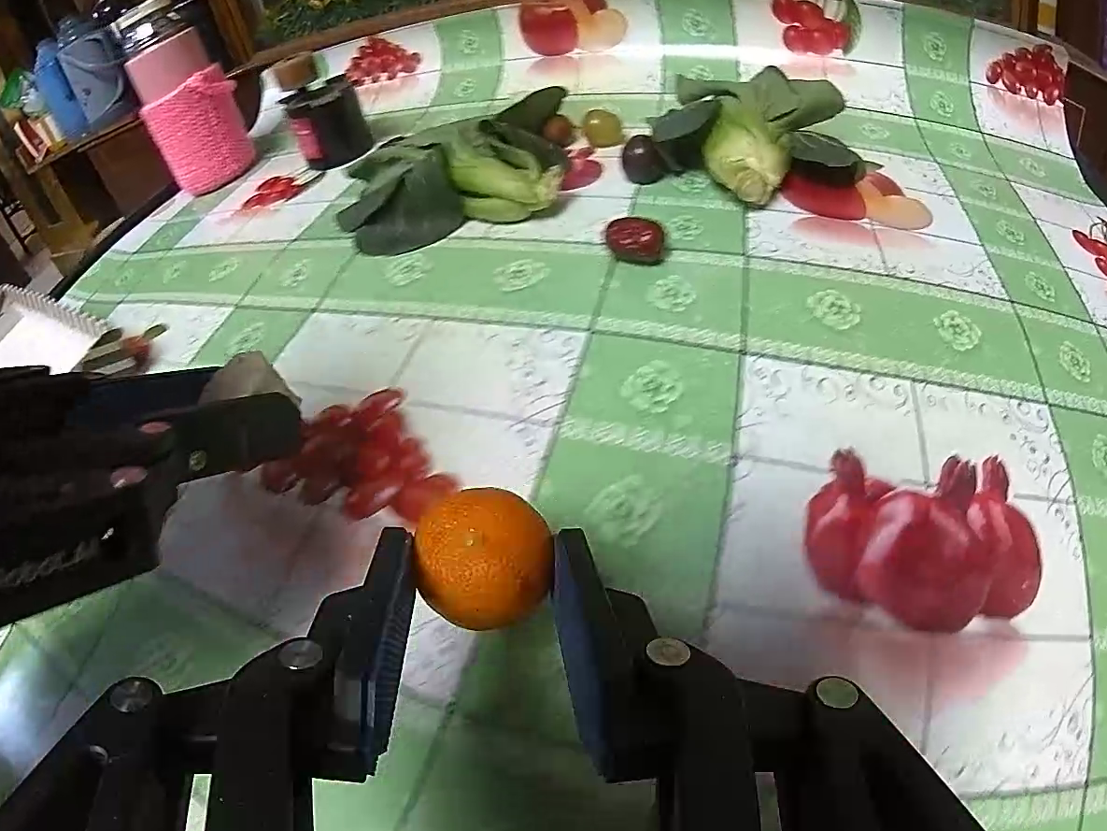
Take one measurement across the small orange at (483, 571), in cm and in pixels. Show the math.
Real span: about 2.9 cm
Endpoints: (483, 488), (483, 629)
Apparent span = 629 - 488 = 141 px
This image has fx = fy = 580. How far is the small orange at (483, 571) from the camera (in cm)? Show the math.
Depth = focal length * real span / apparent span = 580 * 2.9 / 141 = 11.9 cm
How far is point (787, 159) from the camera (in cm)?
24.3
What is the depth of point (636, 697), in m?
0.071
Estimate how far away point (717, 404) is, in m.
0.178
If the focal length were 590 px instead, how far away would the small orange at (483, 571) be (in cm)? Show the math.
Depth = focal length * real span / apparent span = 590 * 2.9 / 141 = 12.1 cm
